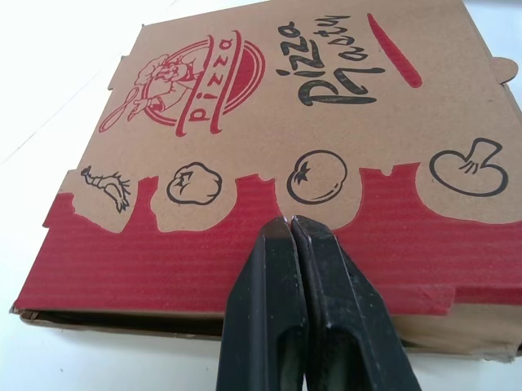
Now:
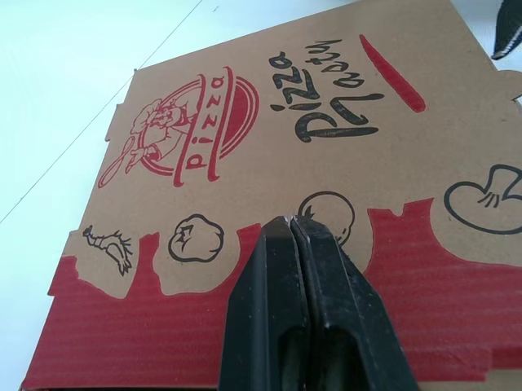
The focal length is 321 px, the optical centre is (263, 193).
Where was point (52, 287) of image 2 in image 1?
[47, 219]
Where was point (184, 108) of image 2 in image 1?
[191, 65]
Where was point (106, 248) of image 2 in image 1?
[104, 188]
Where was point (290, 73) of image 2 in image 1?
[298, 42]
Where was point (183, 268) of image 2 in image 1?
[181, 209]
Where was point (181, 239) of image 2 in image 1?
[180, 184]
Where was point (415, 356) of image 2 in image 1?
[388, 292]
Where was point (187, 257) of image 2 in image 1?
[184, 200]
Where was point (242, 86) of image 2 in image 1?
[250, 50]
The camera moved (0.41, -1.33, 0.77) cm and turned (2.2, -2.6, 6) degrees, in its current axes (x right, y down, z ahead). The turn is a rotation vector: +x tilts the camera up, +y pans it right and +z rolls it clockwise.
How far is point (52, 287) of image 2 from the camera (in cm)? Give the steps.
Match in image 1: (47, 219)
Lens distortion: small
Without the rotation = (47, 219) rotated by (-2.2, 2.6, -6) degrees = (71, 252)
Shift in y = 252 - 287 = -35 px
Pixels from centre = 252 - 193 = 59 px
Depth = (focal length * move down - pixels from centre * move ahead) / shift = (321 * (-1.33) - 59 * 0.77) / (-35) = (-426.93 - 45.43) / (-35) = -472.36 / (-35) = 13.5 cm
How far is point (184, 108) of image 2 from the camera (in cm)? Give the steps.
Match in image 1: (191, 65)
Lens distortion: small
Without the rotation = (191, 65) rotated by (-2.2, 2.6, -6) degrees = (195, 87)
Shift in y = 87 - 108 = -21 px
Pixels from centre = 87 - 193 = -106 px
Depth = (focal length * move down - pixels from centre * move ahead) / shift = (321 * (-1.33) - (-106) * 0.77) / (-21) = (-426.93 - (-81.62)) / (-21) = -345.31 / (-21) = 16.4 cm
